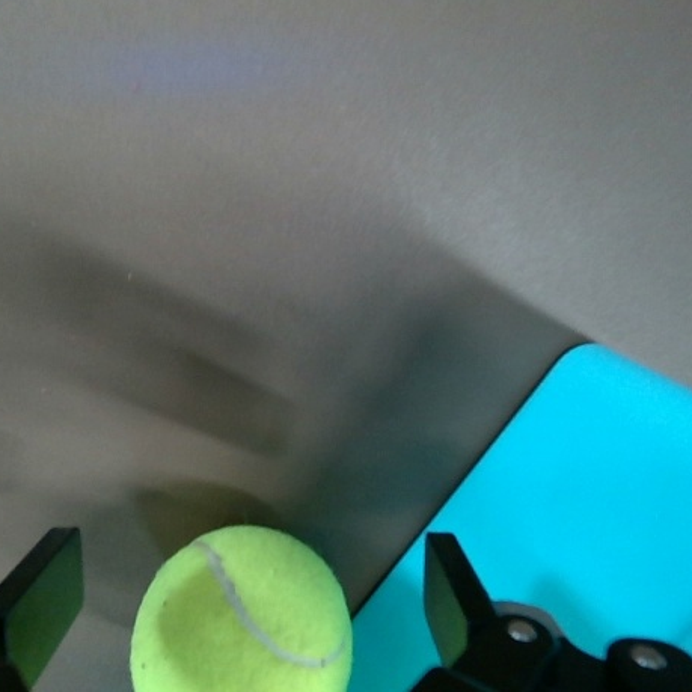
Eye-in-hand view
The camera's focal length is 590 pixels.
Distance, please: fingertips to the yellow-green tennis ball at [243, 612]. I estimate 1.8 centimetres.
